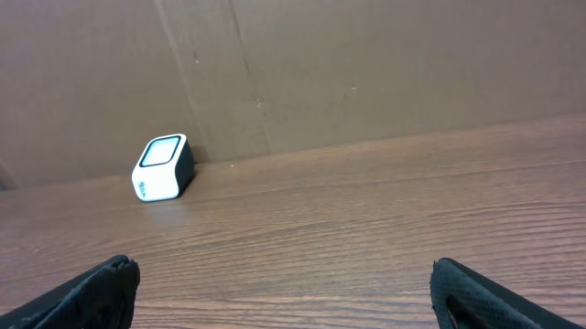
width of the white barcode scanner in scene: 0.122 metres
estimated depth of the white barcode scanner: 0.543 metres
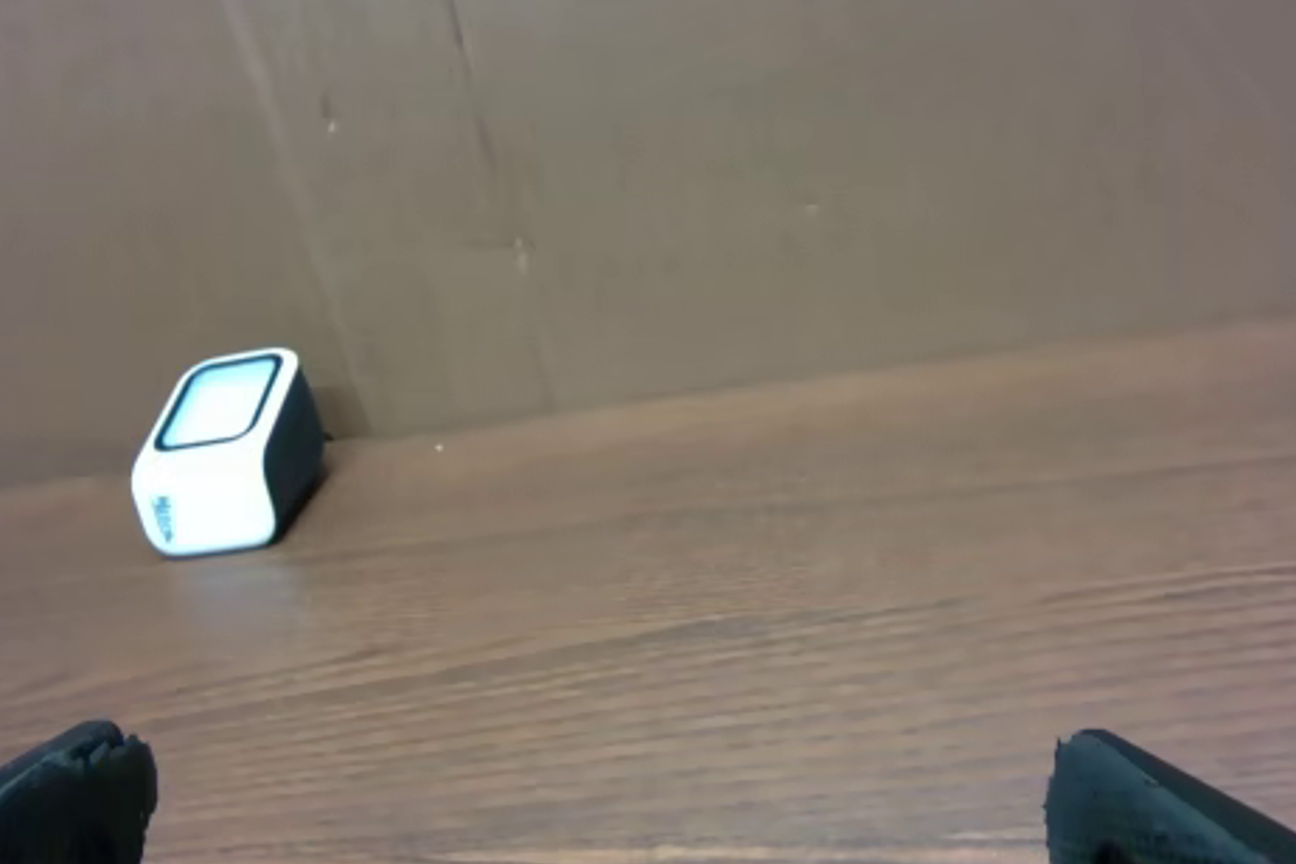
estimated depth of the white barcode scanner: 0.543 metres
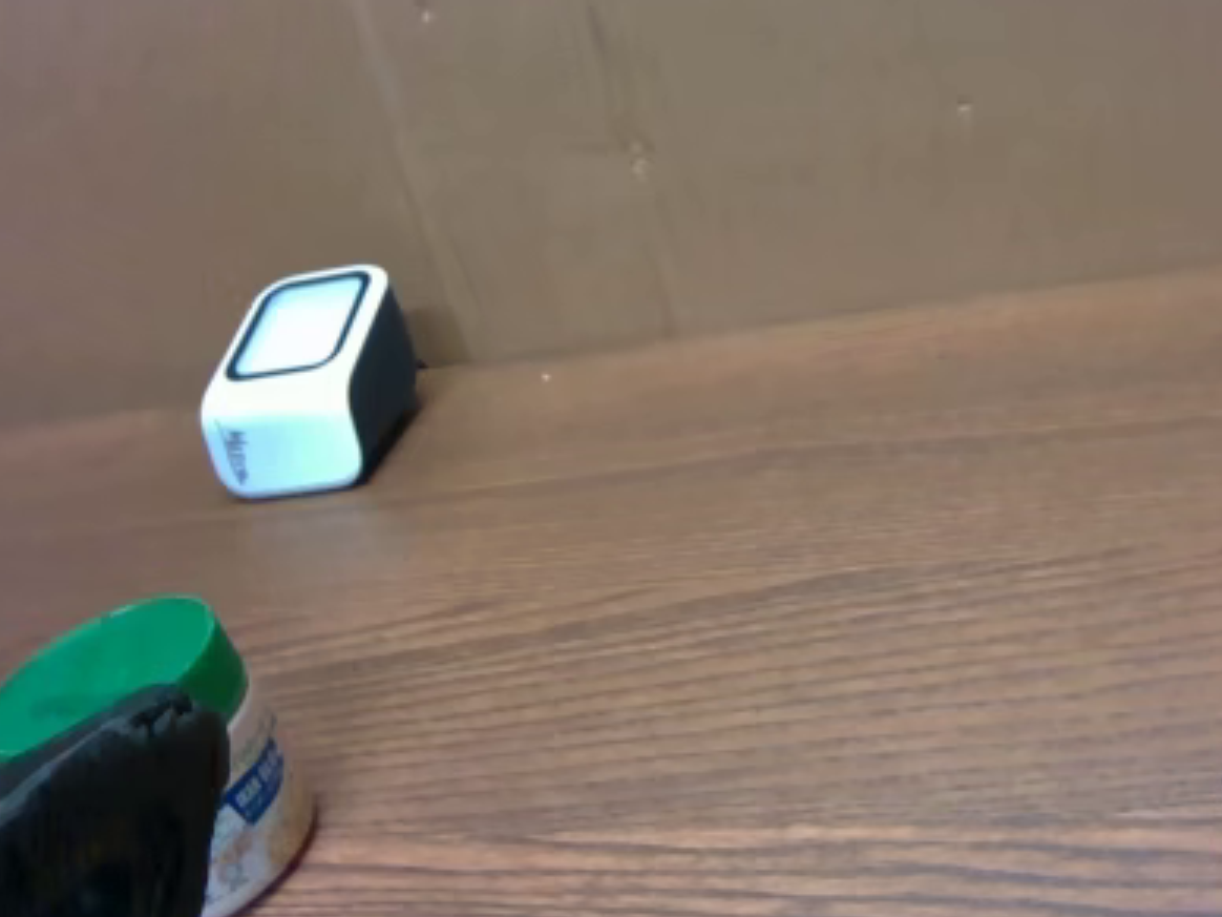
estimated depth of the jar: 0.310 metres
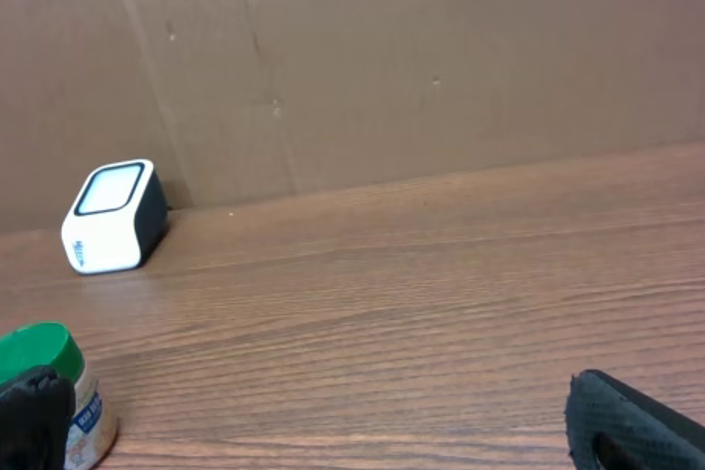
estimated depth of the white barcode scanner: 0.543 metres
